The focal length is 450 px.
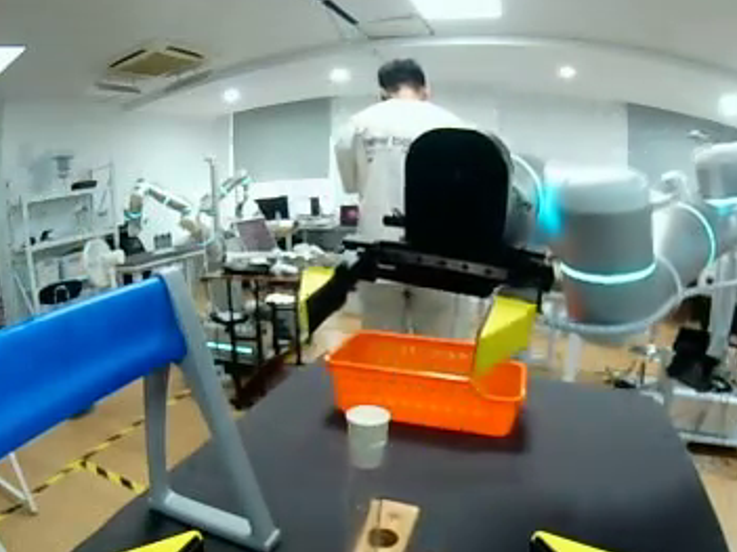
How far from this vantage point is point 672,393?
1.77m

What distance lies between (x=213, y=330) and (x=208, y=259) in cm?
49.4

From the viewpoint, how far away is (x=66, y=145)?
3928mm

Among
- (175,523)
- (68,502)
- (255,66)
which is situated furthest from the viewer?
(255,66)

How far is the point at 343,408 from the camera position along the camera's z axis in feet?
2.17

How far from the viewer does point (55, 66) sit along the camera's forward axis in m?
2.91

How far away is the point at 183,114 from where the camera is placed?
5526 mm

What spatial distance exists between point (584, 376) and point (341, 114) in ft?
14.90

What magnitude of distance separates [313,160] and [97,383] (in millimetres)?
6013

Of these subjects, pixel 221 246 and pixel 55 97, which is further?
pixel 55 97

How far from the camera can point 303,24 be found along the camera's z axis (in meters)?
3.34

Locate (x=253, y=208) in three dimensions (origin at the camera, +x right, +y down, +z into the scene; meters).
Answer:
(-0.918, -0.567, 3.513)

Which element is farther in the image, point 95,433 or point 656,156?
point 656,156

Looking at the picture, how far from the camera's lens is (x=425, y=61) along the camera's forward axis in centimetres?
420.9

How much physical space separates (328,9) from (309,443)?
3409 millimetres

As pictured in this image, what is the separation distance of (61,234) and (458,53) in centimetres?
435.8

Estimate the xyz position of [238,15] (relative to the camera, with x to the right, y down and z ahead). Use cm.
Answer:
(-97.1, -210.5, 297.2)

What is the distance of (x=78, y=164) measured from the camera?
13.487 ft

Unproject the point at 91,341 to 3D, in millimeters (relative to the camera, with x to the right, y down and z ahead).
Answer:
(-190, 35, 263)

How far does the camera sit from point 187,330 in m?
0.34

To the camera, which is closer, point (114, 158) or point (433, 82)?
point (114, 158)

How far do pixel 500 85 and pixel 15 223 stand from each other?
5502 millimetres

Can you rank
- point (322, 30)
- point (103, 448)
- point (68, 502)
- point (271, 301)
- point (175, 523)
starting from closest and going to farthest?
point (175, 523) → point (68, 502) → point (103, 448) → point (271, 301) → point (322, 30)
